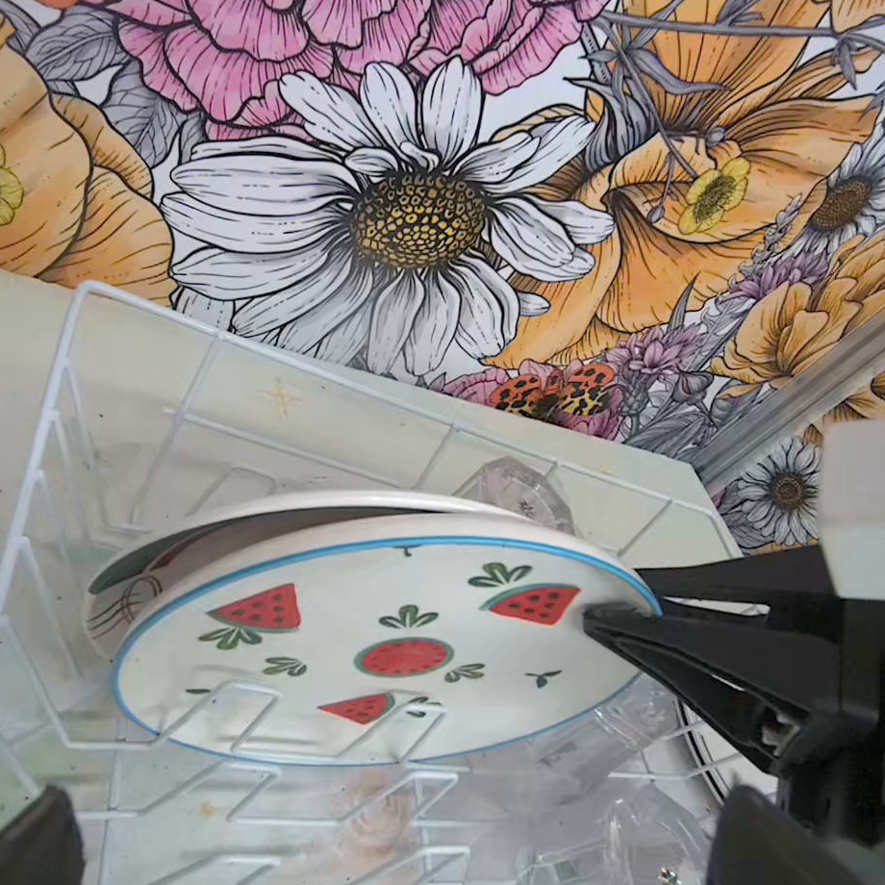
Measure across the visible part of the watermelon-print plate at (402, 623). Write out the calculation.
Real span ≈ 16.1 cm
Edges: (114, 663), (581, 621)
Span in the image = √((581 − 114)² + (663 − 621)²) = 469 px
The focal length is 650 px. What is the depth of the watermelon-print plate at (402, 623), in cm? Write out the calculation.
Depth = focal length × real span ÷ span in the image = 650 × 16.1 ÷ 469 = 22.3 cm
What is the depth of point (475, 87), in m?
0.418
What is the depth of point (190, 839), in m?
0.282
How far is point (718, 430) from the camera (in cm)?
82.7
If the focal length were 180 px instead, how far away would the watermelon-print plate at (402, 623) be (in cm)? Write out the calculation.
Depth = focal length × real span ÷ span in the image = 180 × 16.1 ÷ 469 = 6.2 cm
